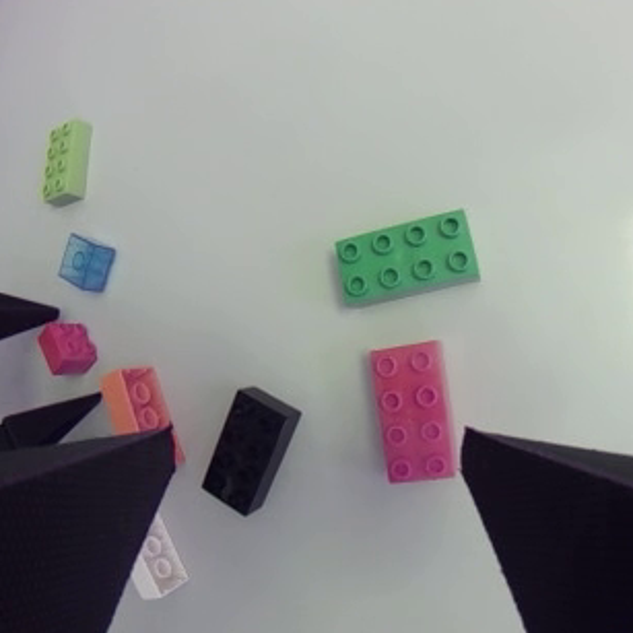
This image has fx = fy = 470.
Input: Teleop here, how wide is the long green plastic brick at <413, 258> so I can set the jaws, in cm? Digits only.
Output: 3
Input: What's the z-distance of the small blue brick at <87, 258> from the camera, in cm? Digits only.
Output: 28
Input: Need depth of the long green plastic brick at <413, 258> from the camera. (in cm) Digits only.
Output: 21
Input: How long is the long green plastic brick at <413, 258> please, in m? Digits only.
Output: 0.06
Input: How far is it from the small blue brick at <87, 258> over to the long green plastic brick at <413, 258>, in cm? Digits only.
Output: 21
